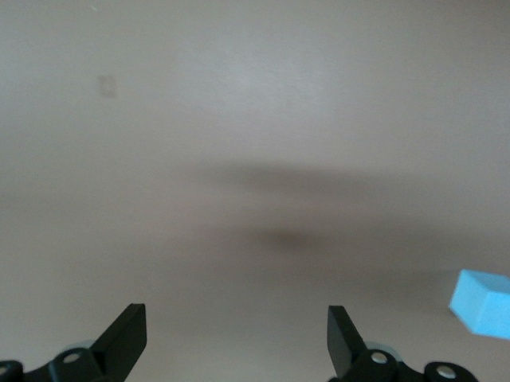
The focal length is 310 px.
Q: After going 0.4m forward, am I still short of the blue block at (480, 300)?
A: nope
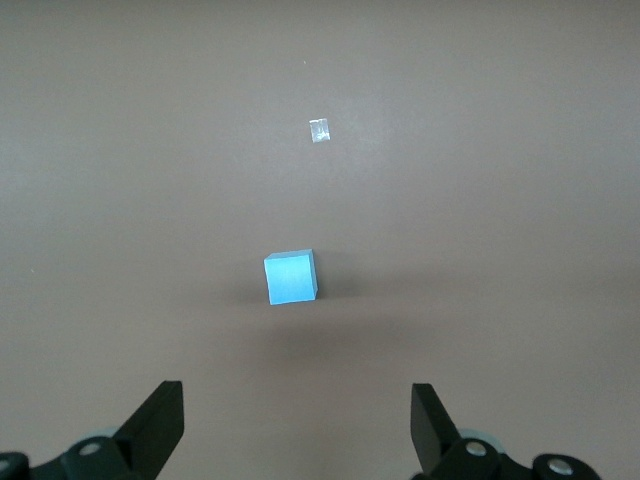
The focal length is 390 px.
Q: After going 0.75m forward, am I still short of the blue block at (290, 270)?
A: nope
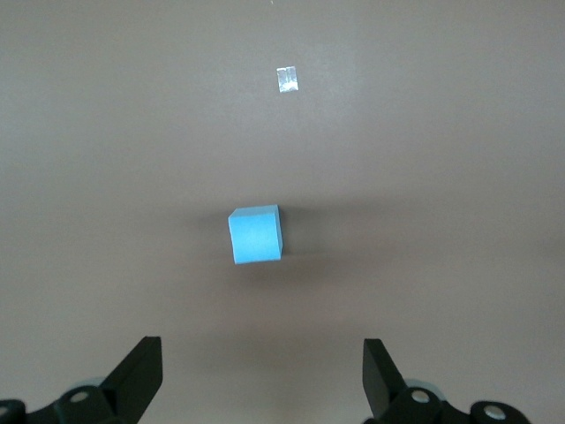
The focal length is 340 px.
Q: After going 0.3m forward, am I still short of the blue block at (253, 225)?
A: nope
